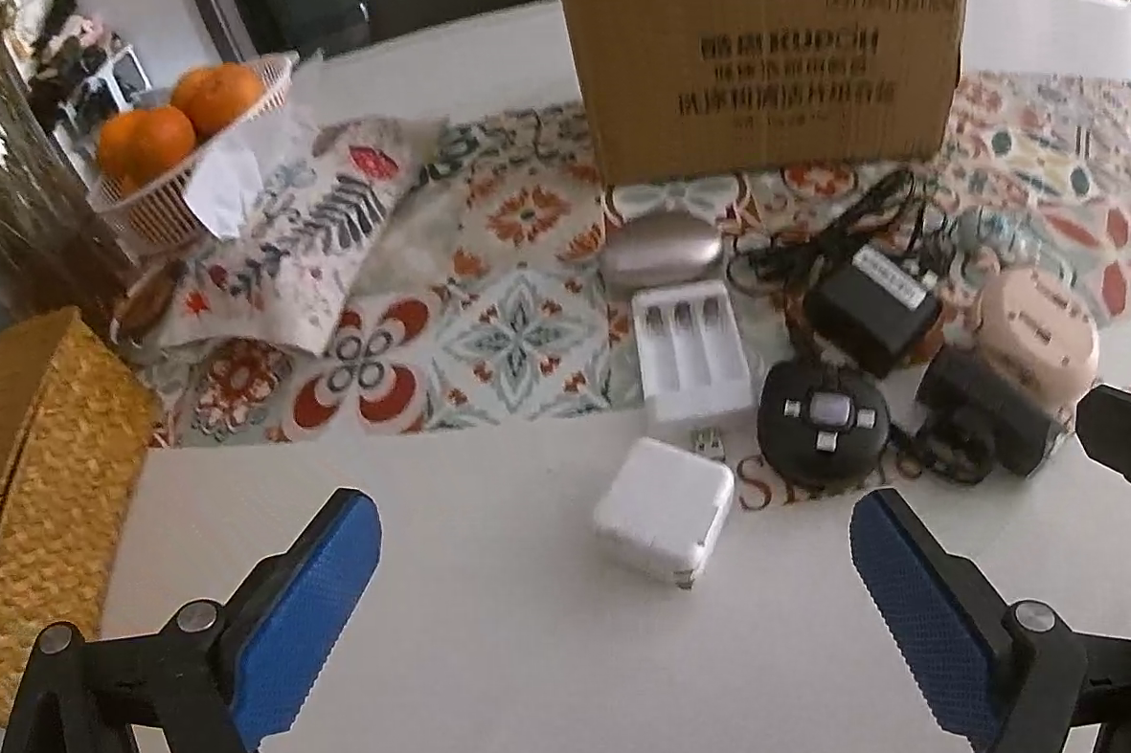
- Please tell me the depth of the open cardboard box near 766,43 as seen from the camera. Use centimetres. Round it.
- 28 centimetres
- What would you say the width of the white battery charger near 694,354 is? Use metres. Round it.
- 0.05 metres
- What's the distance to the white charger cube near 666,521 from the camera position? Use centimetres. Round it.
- 20 centimetres
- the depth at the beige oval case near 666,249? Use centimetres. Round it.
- 29 centimetres
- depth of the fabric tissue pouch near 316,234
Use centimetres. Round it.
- 31 centimetres
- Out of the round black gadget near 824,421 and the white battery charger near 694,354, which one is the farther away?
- The white battery charger
